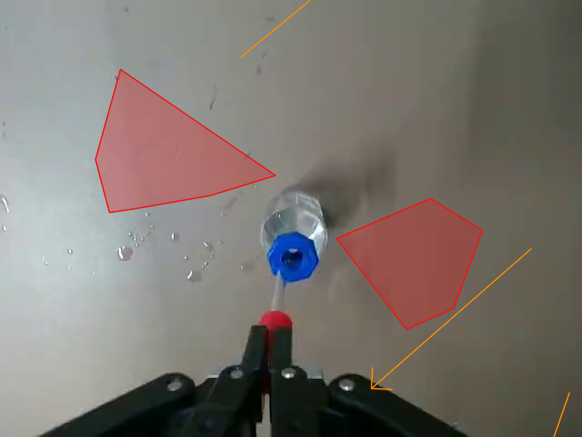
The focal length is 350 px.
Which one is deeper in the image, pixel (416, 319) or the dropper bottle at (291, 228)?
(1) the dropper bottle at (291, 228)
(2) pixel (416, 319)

(2) pixel (416, 319)

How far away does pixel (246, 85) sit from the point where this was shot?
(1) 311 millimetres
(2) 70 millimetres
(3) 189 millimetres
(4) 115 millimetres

(1) 311 millimetres

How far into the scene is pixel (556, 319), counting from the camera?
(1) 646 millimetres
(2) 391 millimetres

(2) 391 millimetres

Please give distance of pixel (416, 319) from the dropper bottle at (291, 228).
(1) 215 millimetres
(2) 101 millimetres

(1) 215 millimetres

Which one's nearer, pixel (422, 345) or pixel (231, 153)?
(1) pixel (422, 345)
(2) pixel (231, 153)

(2) pixel (231, 153)

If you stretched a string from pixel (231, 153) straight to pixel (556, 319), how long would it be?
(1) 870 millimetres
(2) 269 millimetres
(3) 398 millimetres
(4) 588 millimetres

(3) 398 millimetres

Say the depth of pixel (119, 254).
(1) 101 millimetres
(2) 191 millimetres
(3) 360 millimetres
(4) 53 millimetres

(3) 360 millimetres

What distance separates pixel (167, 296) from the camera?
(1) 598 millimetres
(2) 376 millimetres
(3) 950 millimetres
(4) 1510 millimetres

(2) 376 millimetres

